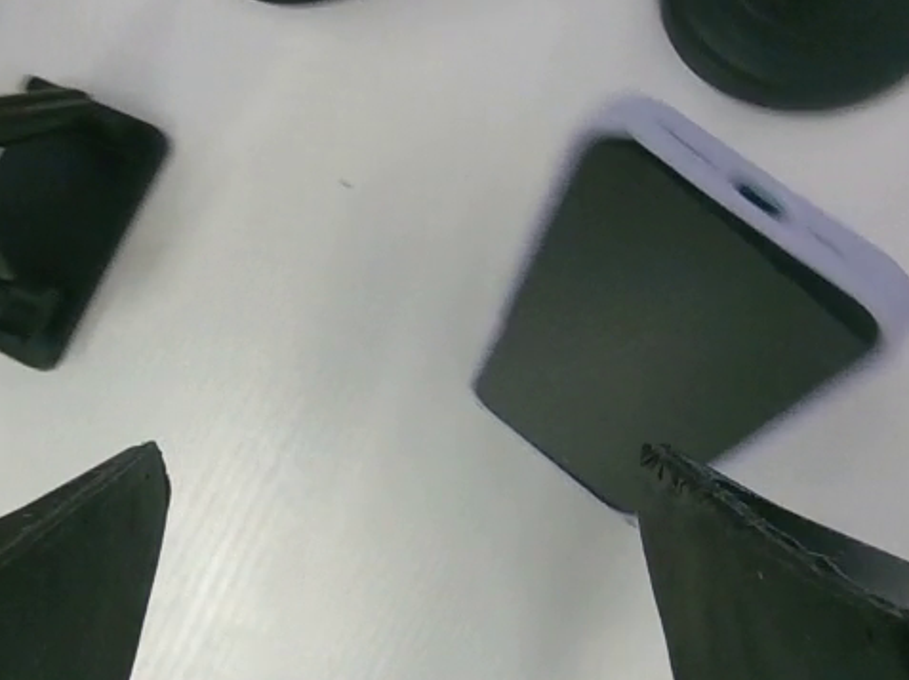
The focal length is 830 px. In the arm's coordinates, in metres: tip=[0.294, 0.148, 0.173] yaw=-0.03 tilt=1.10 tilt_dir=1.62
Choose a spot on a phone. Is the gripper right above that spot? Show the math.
Phone: pixel (706, 298)
Where the gripper would land: (466, 503)
Gap right in the picture ≈ 0.062 m
Gap up in the picture ≈ 0.037 m
Picture right, in the arm's axes = (cos(yaw), sin(yaw)) = (cos(-0.03), sin(-0.03)) = (1.000, -0.030)
Picture up, in the arm's axes = (-sin(yaw), cos(yaw)) = (0.030, 1.000)
Move = gap right × picture right + gap up × picture up = 0.062 × (1.000, -0.030) + 0.037 × (0.030, 1.000) = (0.063, 0.035) m
Goal = tip + move = (0.294, 0.148) + (0.063, 0.035) = (0.357, 0.183) m
Distance to move = √(0.063² + 0.035²) = 0.072 m
Lined up (within 0.02 m)? 0.072 ≥ 0.02, so no
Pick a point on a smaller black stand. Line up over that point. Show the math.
Smaller black stand: pixel (56, 174)
Where the gripper would land: (466, 503)
Gap right in the picture ≈ -0.173 m
Gap up in the picture ≈ 0.139 m
Picture right, in the arm's axes = (cos(yaw), sin(yaw)) = (cos(-0.03), sin(-0.03)) = (1.000, -0.030)
Picture up, in the arm's axes = (-sin(yaw), cos(yaw)) = (0.030, 1.000)
Move = gap right × picture right + gap up × picture up = -0.173 × (1.000, -0.030) + 0.139 × (0.030, 1.000) = (-0.169, 0.144) m
Goal = tip + move = (0.294, 0.148) + (-0.169, 0.144) = (0.125, 0.292) m
Distance to move = √((-0.169)² + 0.144²) = 0.222 m
Lined up before moving (within 0.02 m)? 0.222 ≥ 0.02, so no
